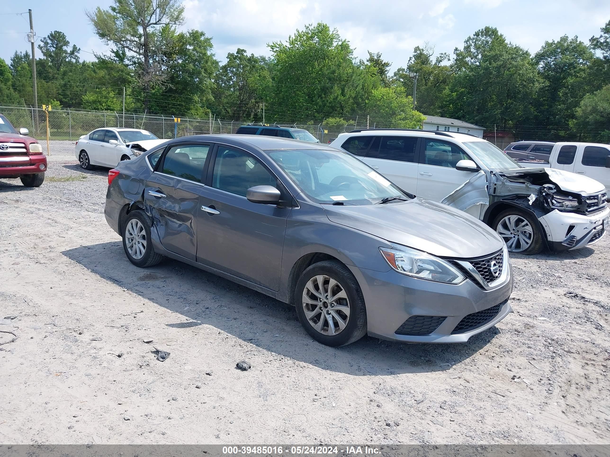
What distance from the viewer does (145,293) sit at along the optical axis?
17.4 ft

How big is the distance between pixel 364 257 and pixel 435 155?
5.59 m

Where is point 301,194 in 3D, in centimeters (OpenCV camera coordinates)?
(-4, -31, 452)

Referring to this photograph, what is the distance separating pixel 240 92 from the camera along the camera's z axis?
241 feet

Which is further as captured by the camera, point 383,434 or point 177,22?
point 177,22

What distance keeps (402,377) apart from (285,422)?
1079 millimetres

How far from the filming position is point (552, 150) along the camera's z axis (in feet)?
49.1

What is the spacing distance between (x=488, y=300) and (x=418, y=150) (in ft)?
18.2

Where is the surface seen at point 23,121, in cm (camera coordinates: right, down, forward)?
(-1969, -750, 3497)

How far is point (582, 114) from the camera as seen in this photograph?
44875 mm

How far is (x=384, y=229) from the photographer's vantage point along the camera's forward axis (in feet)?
13.2

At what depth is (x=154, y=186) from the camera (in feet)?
19.1

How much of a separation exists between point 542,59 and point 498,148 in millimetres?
65990

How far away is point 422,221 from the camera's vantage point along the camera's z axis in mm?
4383

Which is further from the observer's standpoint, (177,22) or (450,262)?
(177,22)

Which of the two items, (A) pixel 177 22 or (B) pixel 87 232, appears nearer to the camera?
(B) pixel 87 232

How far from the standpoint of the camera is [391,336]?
12.6 ft

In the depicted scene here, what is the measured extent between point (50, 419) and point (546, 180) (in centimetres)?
750

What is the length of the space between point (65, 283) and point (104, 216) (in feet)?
13.8

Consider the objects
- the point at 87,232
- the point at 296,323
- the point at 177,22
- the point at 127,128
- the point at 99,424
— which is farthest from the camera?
the point at 177,22

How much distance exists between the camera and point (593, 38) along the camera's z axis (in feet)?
184

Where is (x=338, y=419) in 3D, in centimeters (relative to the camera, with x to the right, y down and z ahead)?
(21, 120, 315)

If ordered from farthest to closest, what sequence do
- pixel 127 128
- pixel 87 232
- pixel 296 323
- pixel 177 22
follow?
1. pixel 177 22
2. pixel 127 128
3. pixel 87 232
4. pixel 296 323
